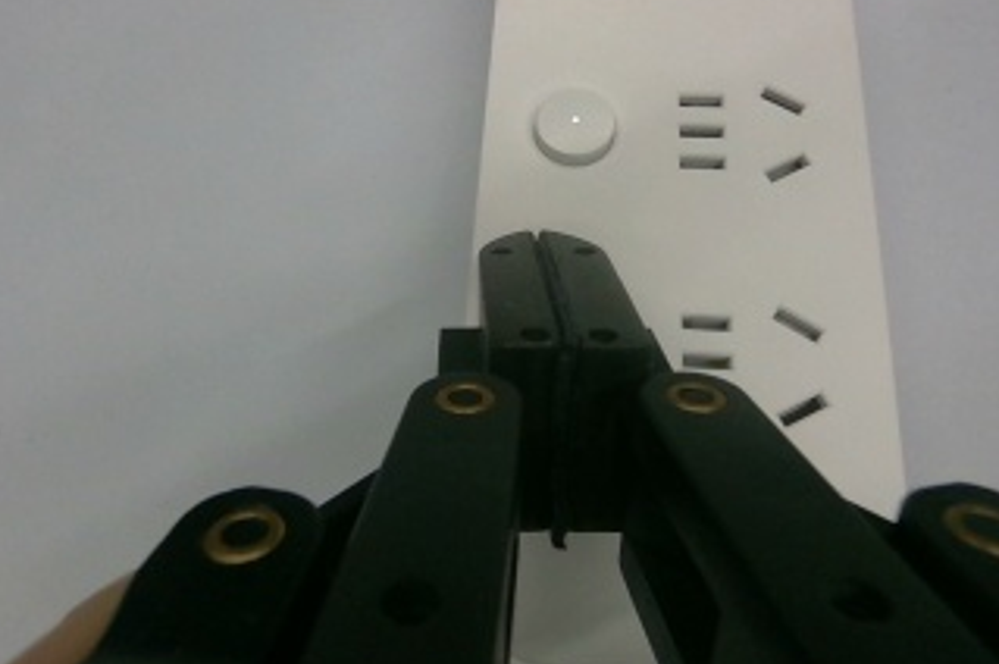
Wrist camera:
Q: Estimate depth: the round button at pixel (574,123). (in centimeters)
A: Estimated at 12.4 cm.
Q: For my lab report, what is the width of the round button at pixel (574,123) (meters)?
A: Roughly 0.015 m.
